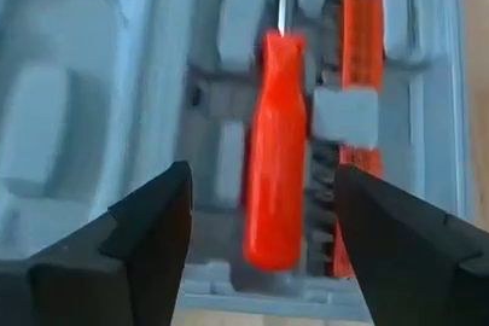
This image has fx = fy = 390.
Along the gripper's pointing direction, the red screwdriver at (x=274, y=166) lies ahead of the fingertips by 3.3 centimeters.
